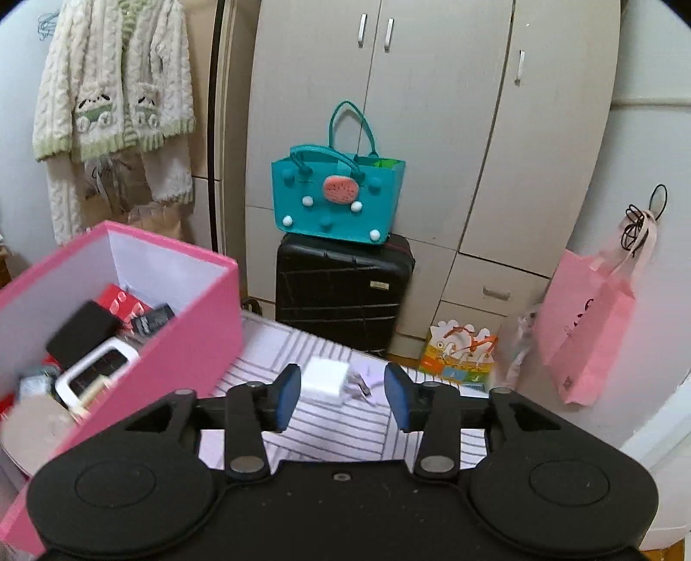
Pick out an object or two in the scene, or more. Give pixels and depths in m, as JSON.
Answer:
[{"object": "teal felt bag", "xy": [337, 199], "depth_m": 0.741}, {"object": "black suitcase", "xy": [341, 294], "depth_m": 0.853}, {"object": "box", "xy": [190, 328], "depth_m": 0.225}, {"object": "pink paper bag", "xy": [583, 328], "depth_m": 0.557}, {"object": "white charger", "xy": [326, 380], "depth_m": 0.293}]

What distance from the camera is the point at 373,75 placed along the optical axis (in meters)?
0.713

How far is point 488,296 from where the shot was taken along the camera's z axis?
101.4cm

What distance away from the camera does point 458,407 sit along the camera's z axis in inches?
3.19

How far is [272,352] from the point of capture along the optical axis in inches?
13.40

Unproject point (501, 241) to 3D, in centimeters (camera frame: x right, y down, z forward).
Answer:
(49.5, -17.9, 89.7)

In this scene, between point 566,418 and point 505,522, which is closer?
point 505,522

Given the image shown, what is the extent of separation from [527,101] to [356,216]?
588mm

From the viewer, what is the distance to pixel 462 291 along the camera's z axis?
103.1 cm

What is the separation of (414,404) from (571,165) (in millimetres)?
979

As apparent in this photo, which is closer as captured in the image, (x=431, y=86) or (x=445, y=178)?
(x=431, y=86)

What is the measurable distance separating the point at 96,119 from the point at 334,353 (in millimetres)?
944

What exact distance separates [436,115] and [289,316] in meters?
0.703

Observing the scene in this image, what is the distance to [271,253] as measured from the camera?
111.2cm

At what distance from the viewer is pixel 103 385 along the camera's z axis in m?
0.233

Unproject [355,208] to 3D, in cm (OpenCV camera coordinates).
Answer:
(3.7, -22.1, 76.3)

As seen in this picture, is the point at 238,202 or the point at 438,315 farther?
the point at 238,202

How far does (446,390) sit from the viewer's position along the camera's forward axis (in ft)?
0.304
